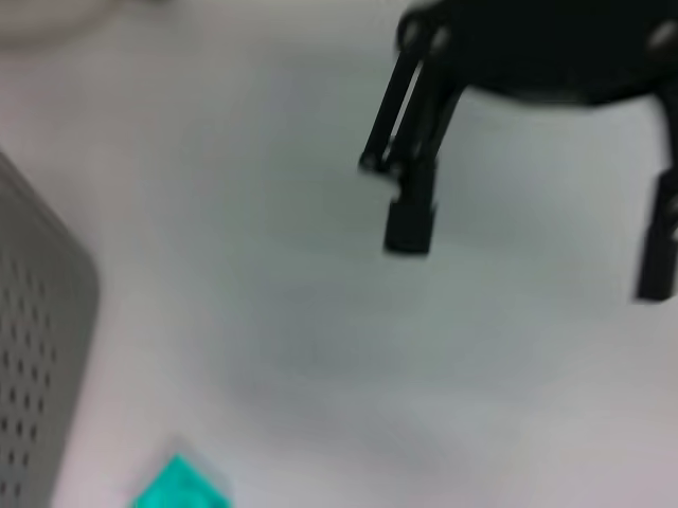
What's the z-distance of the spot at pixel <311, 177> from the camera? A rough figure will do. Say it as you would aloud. three hundred thirty-one millimetres
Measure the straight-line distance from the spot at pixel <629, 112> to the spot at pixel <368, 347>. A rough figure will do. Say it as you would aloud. one hundred eighty-five millimetres
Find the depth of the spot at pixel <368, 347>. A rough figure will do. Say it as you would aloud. two hundred ninety millimetres
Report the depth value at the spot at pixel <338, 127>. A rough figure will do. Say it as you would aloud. three hundred forty-three millimetres
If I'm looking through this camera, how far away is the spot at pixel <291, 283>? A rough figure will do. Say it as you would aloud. three hundred five millimetres
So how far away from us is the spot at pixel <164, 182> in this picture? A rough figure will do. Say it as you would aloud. three hundred thirty-four millimetres
